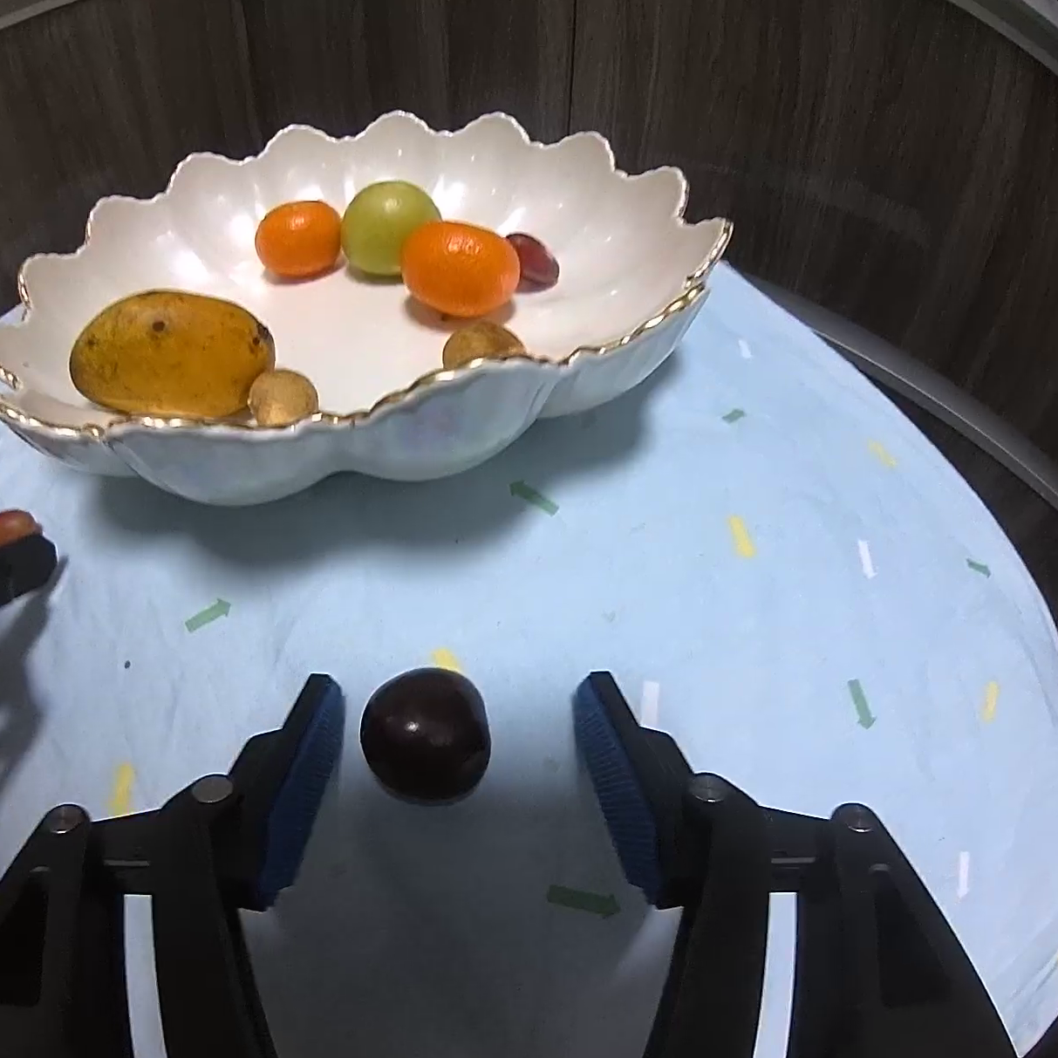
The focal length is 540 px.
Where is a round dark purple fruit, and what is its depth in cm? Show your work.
Position in the image: (423, 735)
Opposite edges: (362, 745), (488, 727)
Apparent size = √((488 − 362)² + (745 − 727)²) = 127 px
True size ≈ 2.6 cm
Depth = focal length × true size ÷ apparent size = 540 × 2.6 ÷ 127 = 11.1 cm
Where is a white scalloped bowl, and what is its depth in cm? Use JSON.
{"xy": [394, 416], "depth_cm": 9.6}
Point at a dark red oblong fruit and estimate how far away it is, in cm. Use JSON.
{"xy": [539, 270], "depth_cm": 21.0}
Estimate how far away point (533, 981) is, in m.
0.09
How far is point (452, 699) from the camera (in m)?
0.11
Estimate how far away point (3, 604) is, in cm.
11.9
